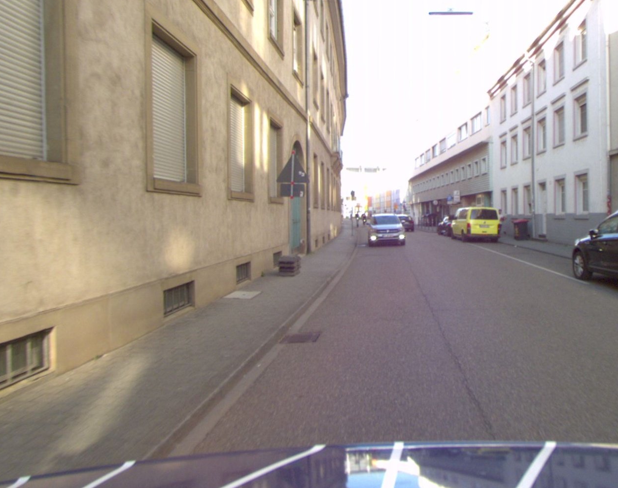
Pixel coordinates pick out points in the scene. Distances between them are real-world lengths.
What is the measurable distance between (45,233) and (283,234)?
29.1 ft

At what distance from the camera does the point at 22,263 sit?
172 inches

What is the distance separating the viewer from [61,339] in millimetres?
4801

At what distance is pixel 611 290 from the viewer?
847 cm

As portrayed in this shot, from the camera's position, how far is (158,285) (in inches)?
257

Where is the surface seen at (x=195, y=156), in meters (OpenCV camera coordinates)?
(-1.69, -1.41, 7.59)

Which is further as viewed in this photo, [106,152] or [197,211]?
[197,211]

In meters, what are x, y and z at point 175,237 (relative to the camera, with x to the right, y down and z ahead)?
(-1.80, -0.12, 6.97)

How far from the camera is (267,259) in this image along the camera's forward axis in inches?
460

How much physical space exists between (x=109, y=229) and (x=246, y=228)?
4.74 metres

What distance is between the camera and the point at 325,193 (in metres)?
22.2

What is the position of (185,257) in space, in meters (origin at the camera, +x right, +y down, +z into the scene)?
(-1.74, 0.18, 7.28)

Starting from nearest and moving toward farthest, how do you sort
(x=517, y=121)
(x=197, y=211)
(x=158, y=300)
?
(x=158, y=300) → (x=197, y=211) → (x=517, y=121)

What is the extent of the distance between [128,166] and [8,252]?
1.86m

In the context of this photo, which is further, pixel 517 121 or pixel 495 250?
pixel 517 121

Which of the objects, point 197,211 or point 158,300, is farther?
point 197,211

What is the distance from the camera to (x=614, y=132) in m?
13.2

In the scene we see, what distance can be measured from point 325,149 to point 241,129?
12.3m

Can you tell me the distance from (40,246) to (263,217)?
693 cm

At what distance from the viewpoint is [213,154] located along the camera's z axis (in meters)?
8.28

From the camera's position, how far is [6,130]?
14.5 feet

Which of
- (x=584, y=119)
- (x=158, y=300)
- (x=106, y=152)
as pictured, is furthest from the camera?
(x=584, y=119)

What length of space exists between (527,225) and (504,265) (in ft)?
32.5
